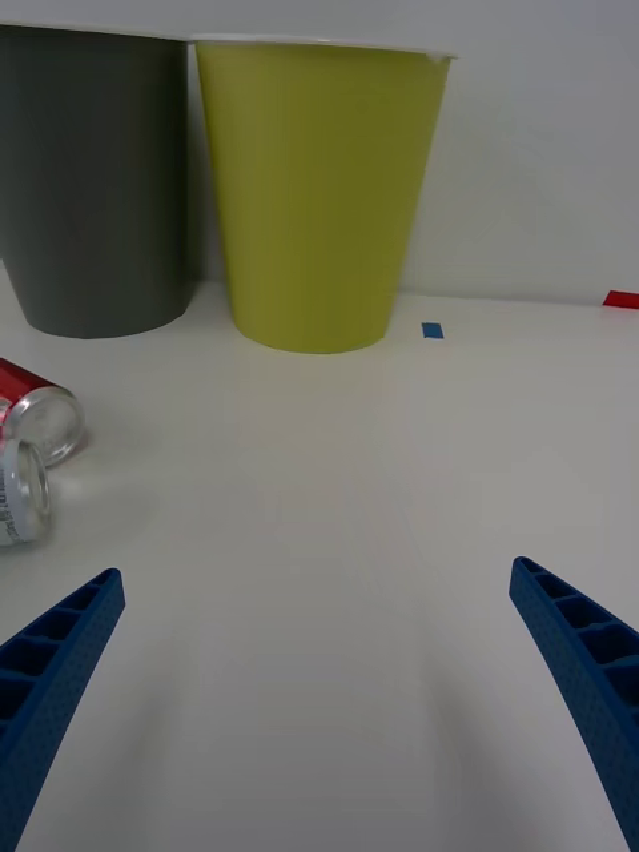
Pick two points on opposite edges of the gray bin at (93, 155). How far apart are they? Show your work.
Real span ≈ 22.7 cm
Opposite edges: (94, 32), (94, 337)
Apparent span = 337 - 32 = 305 px
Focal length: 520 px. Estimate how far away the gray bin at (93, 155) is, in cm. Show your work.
Distance = focal length · real span / apparent span = 520 · 22.7 / 305 = 38.7 cm
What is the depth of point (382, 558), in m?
0.279
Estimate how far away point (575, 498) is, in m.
0.328
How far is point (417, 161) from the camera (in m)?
0.404
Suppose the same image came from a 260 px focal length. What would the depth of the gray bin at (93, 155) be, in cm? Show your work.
Distance = focal length · real span / apparent span = 260 · 22.7 / 305 = 19.4 cm
